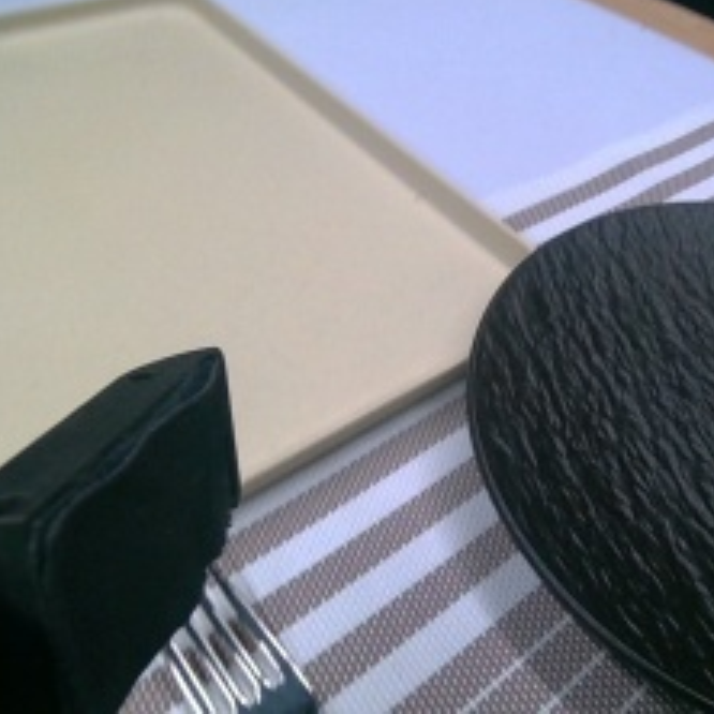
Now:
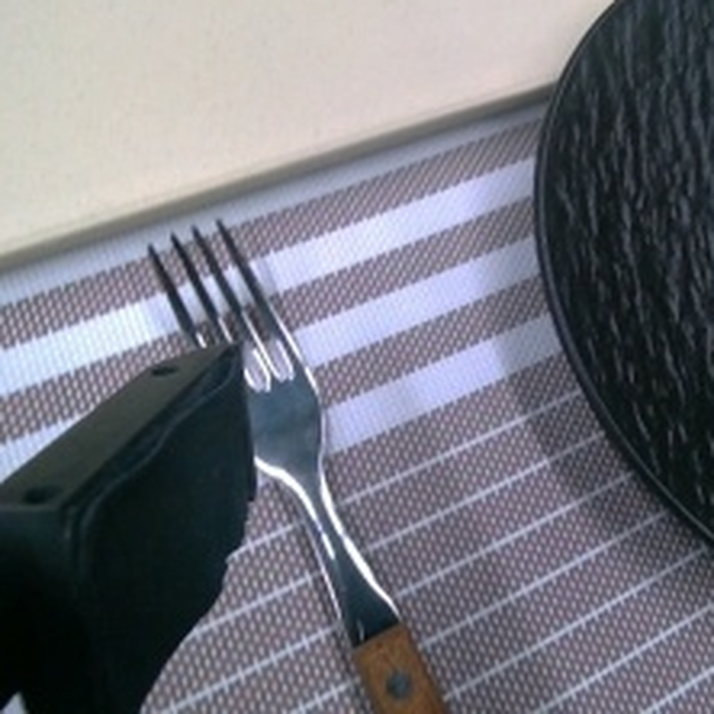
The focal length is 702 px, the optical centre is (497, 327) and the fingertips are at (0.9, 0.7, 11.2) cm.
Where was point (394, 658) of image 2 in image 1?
out of view
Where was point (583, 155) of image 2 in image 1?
[507, 405]
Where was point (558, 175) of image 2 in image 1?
[490, 425]
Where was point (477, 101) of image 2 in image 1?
[406, 389]
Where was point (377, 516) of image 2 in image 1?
out of view
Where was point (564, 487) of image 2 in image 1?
out of view
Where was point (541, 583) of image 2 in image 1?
out of view
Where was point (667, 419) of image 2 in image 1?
[654, 613]
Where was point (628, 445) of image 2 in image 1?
[624, 646]
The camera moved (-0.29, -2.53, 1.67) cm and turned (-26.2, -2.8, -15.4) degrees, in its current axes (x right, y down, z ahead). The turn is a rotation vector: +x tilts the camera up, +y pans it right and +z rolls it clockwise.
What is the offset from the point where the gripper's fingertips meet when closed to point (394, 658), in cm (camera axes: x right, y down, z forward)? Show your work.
Same point in image 1: out of view, so can't triangulate
Depth: about 15.3 cm
Right of the camera = (x - centre x) * depth / focal length = (394 - 497) * 15.3 / 702 = -2.2 cm
Down from the camera = (y - centre y) * depth / focal length = (658 - 327) * 15.3 / 702 = 7.2 cm
From the fingertips = (right, down, depth) - fingertips = (-2.2, 7.2, 15.3) - (0.9, 0.7, 11.2) = (-3.1, 6.5, 4.1) cm
Between the fingers? no
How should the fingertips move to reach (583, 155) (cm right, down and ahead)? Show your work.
Same point in image 1: (507, 405)
Lens distortion: small
Corrected for the turn = (507, 405) rotated by (26.2, 2.8, 15.4) degrees = (566, 82)
Disparity in y = 82 - 155 = -73 px
Pixels from centre = 82 - 327 = -245 px
Depth = (focal length * move down - pixels from centre * move ahead) / disparity = (702 * (-2.53) - (-245) * 1.67) / (-73) = (-1776.06 - (-409.15)) / (-73) = -1366.91 / (-73) = 18.7 cm
Right of the camera = (x - centre x) * depth / focal length = (583 - 497) * 18.7 / 702 = 2.3 cm
Down from the camera = (y - centre y) * depth / focal length = (155 - 327) * 18.7 / 702 = -4.6 cm
From the fingertips = (right, down, depth) - fingertips = (2.3, -4.6, 18.7) - (0.9, 0.7, 11.2) = (1.4, -5.3, 7.5) cm
Between the fingers? no
